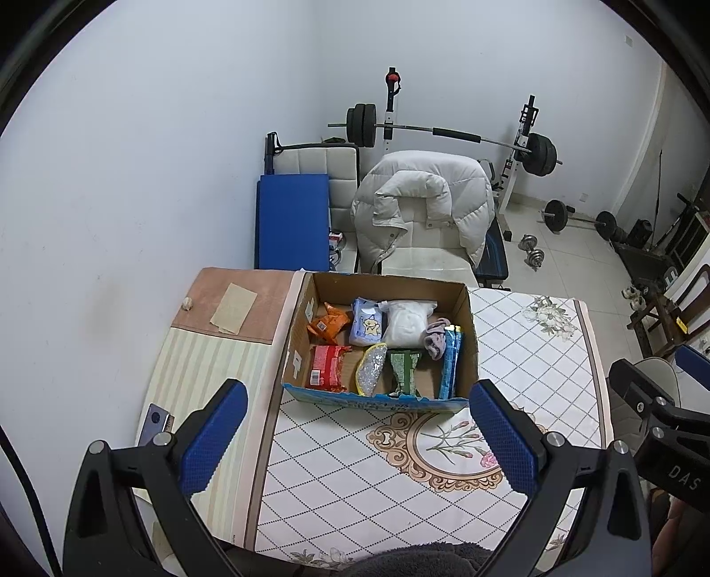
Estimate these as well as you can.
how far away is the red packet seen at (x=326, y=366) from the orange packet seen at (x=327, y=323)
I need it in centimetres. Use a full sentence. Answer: Measured point to point, the orange packet seen at (x=327, y=323) and the red packet seen at (x=326, y=366) are 9.0 cm apart.
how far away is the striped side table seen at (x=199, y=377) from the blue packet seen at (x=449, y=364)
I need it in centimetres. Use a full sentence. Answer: Measured point to point, the blue packet seen at (x=449, y=364) and the striped side table seen at (x=199, y=377) are 54.6 cm apart.
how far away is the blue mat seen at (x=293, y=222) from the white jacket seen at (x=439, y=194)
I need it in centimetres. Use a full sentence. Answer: Measured point to point, the white jacket seen at (x=439, y=194) and the blue mat seen at (x=293, y=222) are 58.0 cm apart.
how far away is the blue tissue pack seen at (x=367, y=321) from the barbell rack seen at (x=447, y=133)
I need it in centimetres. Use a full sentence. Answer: Measured point to point, the barbell rack seen at (x=447, y=133) and the blue tissue pack seen at (x=367, y=321) are 156.4 cm apart.
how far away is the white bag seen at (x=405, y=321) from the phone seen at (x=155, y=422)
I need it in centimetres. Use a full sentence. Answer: Measured point to point, the phone seen at (x=155, y=422) and the white bag seen at (x=405, y=321) are 62.6 cm apart.
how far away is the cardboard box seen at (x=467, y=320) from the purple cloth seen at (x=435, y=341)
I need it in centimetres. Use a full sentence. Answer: Measured point to point, the purple cloth seen at (x=435, y=341) and the cardboard box seen at (x=467, y=320) are 7.9 cm apart.
